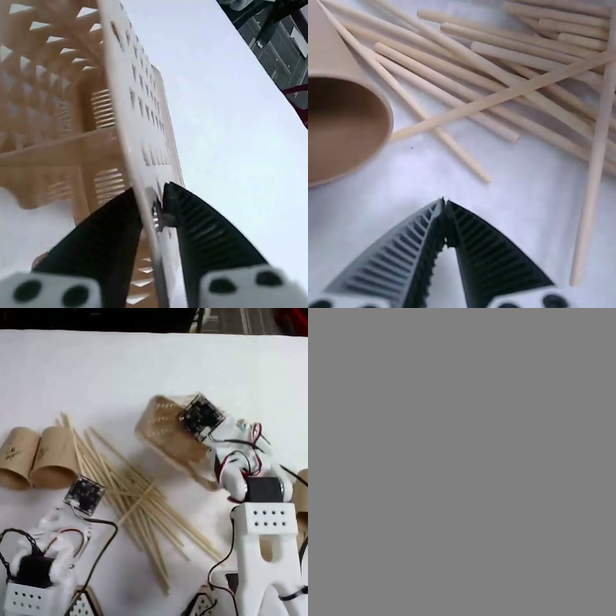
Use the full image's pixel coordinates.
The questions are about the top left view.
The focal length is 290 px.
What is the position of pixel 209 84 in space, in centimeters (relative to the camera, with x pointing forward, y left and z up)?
(33.8, -6.5, 8.2)

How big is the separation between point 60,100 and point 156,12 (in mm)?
157

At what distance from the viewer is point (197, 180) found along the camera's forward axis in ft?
0.994

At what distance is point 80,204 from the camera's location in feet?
0.760

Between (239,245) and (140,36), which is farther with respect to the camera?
(140,36)

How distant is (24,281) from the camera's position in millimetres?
79

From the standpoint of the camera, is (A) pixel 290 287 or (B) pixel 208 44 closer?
(A) pixel 290 287

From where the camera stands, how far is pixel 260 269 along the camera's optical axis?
3.12 inches

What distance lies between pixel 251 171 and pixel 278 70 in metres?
1.463

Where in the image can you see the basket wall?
(132,96)

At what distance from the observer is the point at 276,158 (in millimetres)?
380

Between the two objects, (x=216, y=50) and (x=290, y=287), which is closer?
(x=290, y=287)

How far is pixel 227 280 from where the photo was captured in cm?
7.7

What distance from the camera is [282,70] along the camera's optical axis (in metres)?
1.614

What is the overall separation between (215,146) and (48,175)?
0.181 metres

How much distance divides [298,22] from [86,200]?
191.4 cm

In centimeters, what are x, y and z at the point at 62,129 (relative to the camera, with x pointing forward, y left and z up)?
(23.0, 7.0, 1.9)

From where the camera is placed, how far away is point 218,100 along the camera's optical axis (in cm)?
34.2
